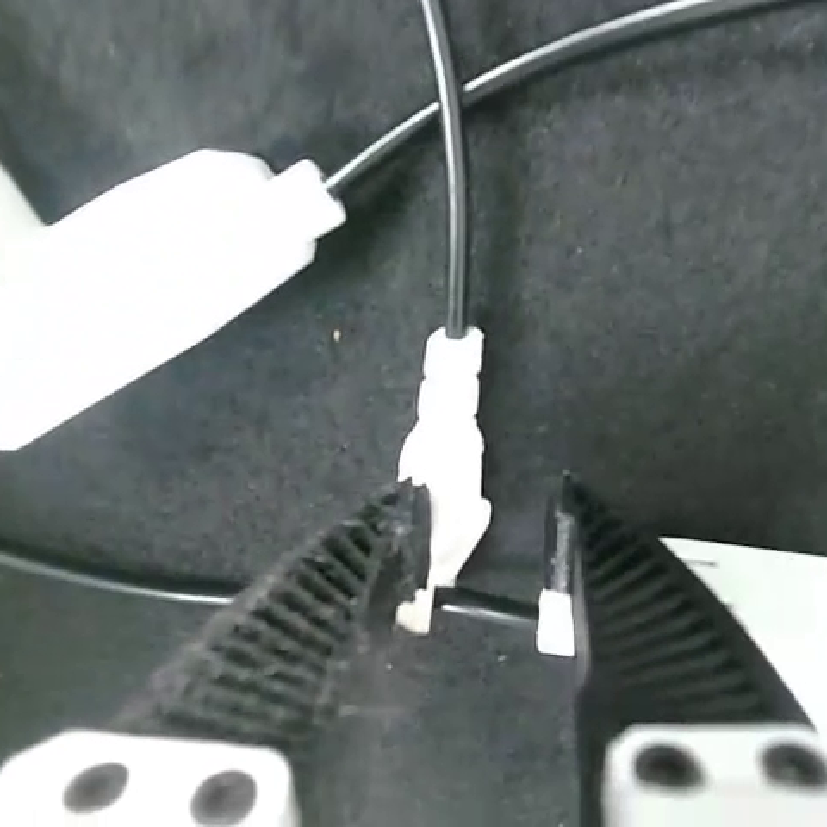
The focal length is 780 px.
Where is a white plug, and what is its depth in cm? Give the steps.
Location: (441, 452)
Edge pixels: (444, 331), (444, 584)
Span in the image = 584 - 331 = 253 px
Actual span ≈ 4.3 cm
Depth = focal length * actual span / span in the image = 780 * 4.3 / 253 = 13.3 cm
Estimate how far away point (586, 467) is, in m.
0.135
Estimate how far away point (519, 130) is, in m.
0.112
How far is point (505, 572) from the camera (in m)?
0.144
